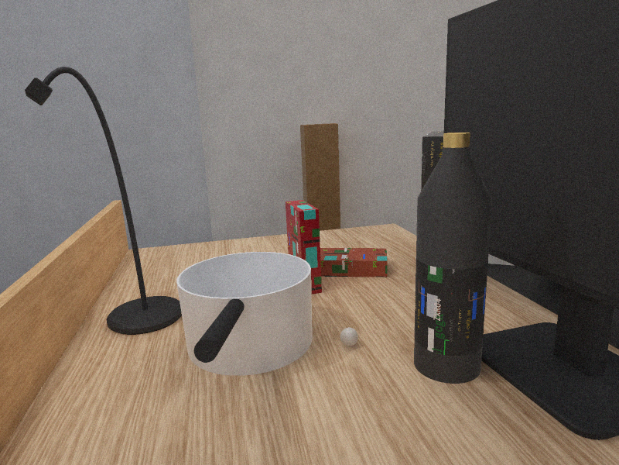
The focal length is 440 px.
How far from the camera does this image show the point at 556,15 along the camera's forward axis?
1.703ft

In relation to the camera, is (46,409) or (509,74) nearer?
(46,409)

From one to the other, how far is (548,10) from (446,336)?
0.42 m

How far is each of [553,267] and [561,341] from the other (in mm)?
102

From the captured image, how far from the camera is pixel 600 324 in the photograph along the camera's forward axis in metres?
0.53

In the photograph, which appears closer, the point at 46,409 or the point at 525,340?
the point at 46,409

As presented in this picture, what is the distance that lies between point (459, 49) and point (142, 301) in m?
0.68

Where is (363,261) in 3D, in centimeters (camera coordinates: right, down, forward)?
(11.4, 6.2, 92.7)

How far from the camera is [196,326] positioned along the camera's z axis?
0.60 m

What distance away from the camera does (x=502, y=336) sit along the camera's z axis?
648 millimetres

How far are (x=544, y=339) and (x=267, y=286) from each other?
44.1 cm

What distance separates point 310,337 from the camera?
0.67 metres

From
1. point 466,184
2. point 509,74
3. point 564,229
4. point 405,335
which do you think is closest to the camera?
point 466,184

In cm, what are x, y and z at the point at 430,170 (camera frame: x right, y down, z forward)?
(22.3, -11.5, 80.3)

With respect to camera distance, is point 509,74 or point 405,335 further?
point 405,335

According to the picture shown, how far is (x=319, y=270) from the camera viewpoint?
2.787 feet

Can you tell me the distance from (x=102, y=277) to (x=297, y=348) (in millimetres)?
537

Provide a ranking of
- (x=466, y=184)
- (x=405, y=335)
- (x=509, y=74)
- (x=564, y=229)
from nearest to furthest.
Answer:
(x=466, y=184) → (x=564, y=229) → (x=509, y=74) → (x=405, y=335)

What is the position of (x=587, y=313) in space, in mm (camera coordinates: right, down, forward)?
(342, 99, 536)

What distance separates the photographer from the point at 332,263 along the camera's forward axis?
3.077 ft

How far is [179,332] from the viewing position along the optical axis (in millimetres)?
728

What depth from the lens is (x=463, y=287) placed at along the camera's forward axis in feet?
1.72

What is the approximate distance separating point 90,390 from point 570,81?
2.337 ft
